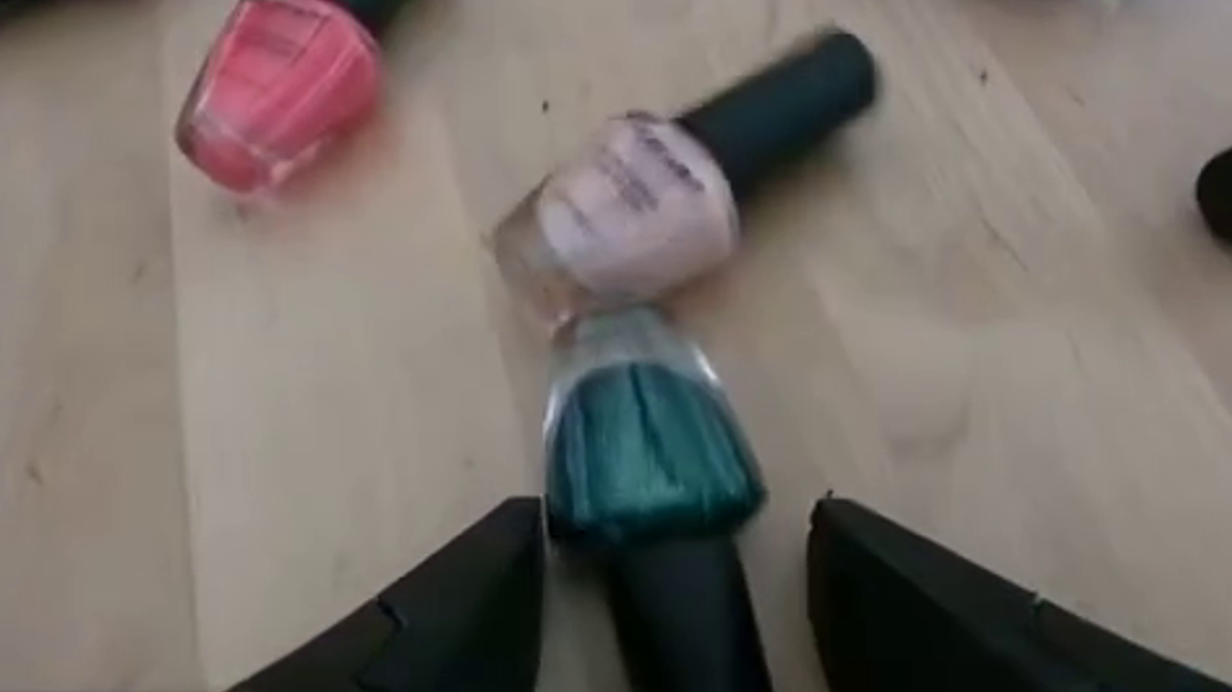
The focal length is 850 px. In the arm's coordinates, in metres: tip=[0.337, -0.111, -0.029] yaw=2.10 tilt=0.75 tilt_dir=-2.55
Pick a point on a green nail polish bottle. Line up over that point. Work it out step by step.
Green nail polish bottle: pixel (653, 471)
Going straight down, the gripper lands at: (672, 526)
Error right in the image: about -0.003 m
Error up in the image: about -0.002 m
Image right, in the arm's axes = (cos(yaw), sin(yaw)) = (cos(2.10), sin(2.10)) = (-0.505, 0.863)
Image up, in the arm's axes = (-sin(yaw), cos(yaw)) = (-0.863, -0.505)
Move = error right * image right + error up * image up = -0.003 * (-0.505, 0.863) + (-0.002) * (-0.863, -0.505) = (0.003, -0.002) m
Target = tip + move = (0.337, -0.111) + (0.003, -0.002) = (0.340, -0.113) m
Length of the move = sqrt(0.003^2 + (-0.002)^2) = 0.004 m
Lined up before moving (within 0.02 m)? 0.004 < 0.02, so yes
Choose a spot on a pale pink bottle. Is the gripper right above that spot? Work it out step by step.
Pale pink bottle: pixel (638, 197)
Going straight down, the gripper lands at: (672, 526)
Error right in the image: about -0.004 m
Error up in the image: about 0.028 m
Image right, in the arm's axes = (cos(yaw), sin(yaw)) = (cos(2.10), sin(2.10)) = (-0.505, 0.863)
Image up, in the arm's axes = (-sin(yaw), cos(yaw)) = (-0.863, -0.505)
Move = error right * image right + error up * image up = -0.004 * (-0.505, 0.863) + 0.028 * (-0.863, -0.505) = (-0.022, -0.018) m
Target = tip + move = (0.337, -0.111) + (-0.022, -0.018) = (0.315, -0.129) m
Length of the move = sqrt((-0.022)^2 + (-0.018)^2) = 0.028 m
Lined up (within 0.02 m)? 0.028 >= 0.02, so no
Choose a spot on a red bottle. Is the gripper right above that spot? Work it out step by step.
Red bottle: pixel (280, 87)
Going straight down, the gripper lands at: (672, 526)
Error right in the image: about -0.046 m
Error up in the image: about 0.046 m
Image right, in the arm's axes = (cos(yaw), sin(yaw)) = (cos(2.10), sin(2.10)) = (-0.505, 0.863)
Image up, in the arm's axes = (-sin(yaw), cos(yaw)) = (-0.863, -0.505)
Move = error right * image right + error up * image up = -0.046 * (-0.505, 0.863) + 0.046 * (-0.863, -0.505) = (-0.016, -0.063) m
Target = tip + move = (0.337, -0.111) + (-0.016, -0.063) = (0.321, -0.174) m
Length of the move = sqrt((-0.016)^2 + (-0.063)^2) = 0.065 m
Lined up (within 0.02 m)? 0.065 >= 0.02, so no
